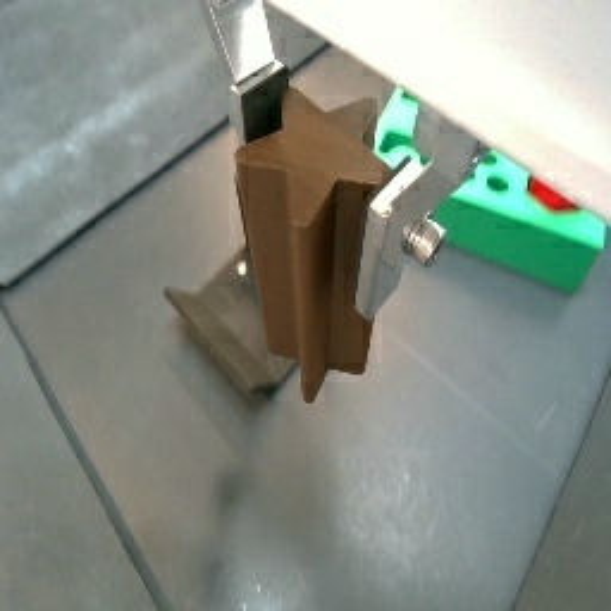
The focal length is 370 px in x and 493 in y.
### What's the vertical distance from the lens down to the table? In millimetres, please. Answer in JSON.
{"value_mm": 297}

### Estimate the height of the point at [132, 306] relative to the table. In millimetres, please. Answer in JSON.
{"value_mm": 0}

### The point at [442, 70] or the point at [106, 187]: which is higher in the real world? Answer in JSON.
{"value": "point at [442, 70]"}

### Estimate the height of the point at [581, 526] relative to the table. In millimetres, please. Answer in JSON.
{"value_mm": 22}

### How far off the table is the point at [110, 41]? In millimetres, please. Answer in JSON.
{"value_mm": 97}

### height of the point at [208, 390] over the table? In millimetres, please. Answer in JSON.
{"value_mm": 0}

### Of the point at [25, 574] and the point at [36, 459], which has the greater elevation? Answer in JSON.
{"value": "point at [25, 574]"}

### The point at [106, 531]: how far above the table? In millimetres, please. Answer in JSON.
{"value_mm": 16}

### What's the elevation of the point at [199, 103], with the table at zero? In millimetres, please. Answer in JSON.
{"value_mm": 26}

